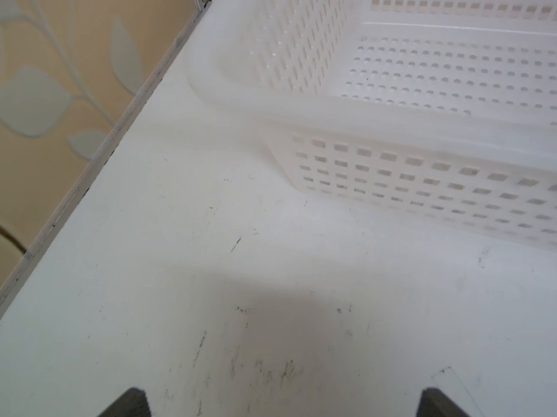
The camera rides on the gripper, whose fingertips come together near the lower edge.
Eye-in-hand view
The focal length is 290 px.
The end effector points straight at the white perforated basket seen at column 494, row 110 after shifting 15 cm right and 8 cm up.
The white perforated basket lies at roughly 20 cm from the camera.
